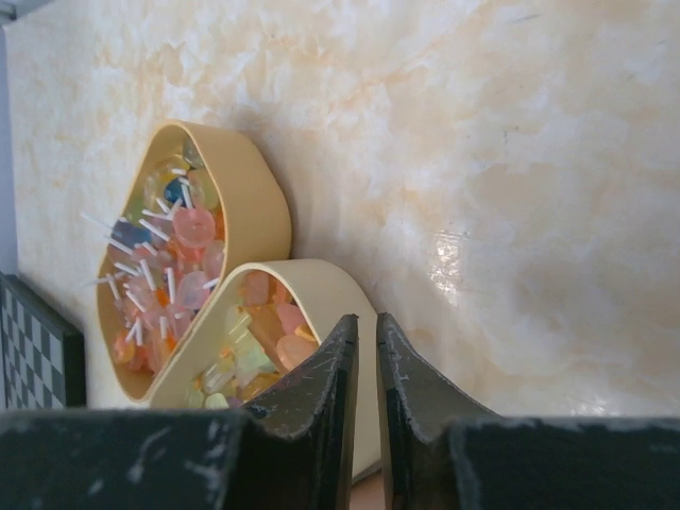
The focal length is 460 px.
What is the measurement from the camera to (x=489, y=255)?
16.7cm

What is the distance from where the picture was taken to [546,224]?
0.151 metres

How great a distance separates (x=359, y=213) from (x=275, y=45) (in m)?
0.107

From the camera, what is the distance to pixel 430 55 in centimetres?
17.9

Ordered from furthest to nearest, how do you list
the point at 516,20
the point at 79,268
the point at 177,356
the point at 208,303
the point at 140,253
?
1. the point at 79,268
2. the point at 140,253
3. the point at 177,356
4. the point at 208,303
5. the point at 516,20

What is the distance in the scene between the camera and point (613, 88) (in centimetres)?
13.4

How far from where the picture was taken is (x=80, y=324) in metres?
0.517

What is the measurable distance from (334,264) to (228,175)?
2.56 inches

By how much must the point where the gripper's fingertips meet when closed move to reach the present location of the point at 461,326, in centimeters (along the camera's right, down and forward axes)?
(3.9, 0.7, 3.0)

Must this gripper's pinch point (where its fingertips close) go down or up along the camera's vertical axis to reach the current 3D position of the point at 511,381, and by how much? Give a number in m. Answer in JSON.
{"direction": "down", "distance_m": 0.025}

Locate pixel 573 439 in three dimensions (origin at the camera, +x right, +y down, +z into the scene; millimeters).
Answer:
(17, 13, 31)

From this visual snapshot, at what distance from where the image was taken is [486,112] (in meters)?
0.164

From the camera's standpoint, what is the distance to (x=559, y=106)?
14.6 centimetres

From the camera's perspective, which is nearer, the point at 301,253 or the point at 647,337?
the point at 647,337

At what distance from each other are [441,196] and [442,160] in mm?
14

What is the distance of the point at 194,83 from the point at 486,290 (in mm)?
239

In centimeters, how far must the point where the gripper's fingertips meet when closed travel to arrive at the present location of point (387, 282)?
5.8

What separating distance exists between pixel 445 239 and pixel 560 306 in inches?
1.99

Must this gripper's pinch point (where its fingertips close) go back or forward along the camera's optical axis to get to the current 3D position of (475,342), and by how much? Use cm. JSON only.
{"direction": "forward", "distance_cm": 2.6}

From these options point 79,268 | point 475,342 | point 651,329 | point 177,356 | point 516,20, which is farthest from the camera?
point 79,268

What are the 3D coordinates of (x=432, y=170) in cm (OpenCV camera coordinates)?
(3.8, -3.4, 18.3)

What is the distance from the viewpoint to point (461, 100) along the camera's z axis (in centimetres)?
17.1

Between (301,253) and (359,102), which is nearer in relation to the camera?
(359,102)

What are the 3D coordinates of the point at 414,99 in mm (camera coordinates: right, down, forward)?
(31, -64, 186)

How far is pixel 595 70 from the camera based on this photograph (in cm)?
13.7

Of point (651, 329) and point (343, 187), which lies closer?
point (651, 329)

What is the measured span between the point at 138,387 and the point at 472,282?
252 mm
